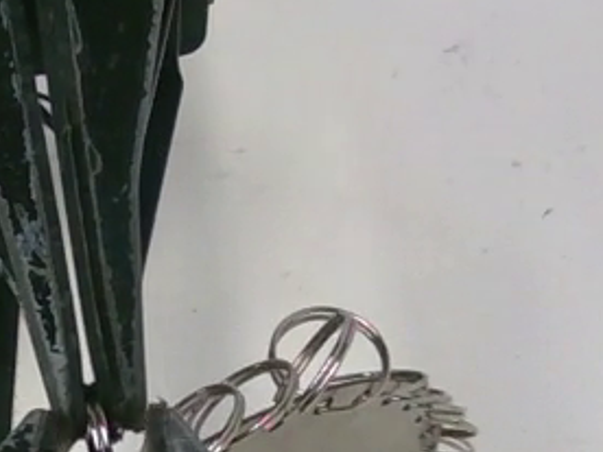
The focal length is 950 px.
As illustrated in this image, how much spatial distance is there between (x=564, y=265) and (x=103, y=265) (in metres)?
0.37

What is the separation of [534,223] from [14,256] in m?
0.39

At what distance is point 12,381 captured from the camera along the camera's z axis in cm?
44.6

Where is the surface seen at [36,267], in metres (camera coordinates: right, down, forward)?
(-0.041, 0.006, 0.141)

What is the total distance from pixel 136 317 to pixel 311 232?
13.97 inches

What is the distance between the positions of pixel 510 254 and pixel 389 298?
0.206 feet

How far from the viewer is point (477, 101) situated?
1.832 ft

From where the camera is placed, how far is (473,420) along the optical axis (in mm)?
428

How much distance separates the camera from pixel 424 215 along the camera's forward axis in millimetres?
506

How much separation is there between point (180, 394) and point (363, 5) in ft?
0.97

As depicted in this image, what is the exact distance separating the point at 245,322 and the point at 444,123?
0.546ft

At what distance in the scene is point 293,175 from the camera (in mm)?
529

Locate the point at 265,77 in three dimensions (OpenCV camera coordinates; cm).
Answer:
(-2.4, -8.8, 58.1)

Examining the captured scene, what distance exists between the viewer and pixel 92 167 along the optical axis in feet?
0.46

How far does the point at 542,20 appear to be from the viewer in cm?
60.0

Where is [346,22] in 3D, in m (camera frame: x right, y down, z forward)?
(0.024, -0.124, 0.611)

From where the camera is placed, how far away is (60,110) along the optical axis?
13.9 centimetres

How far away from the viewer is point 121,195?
0.14 m
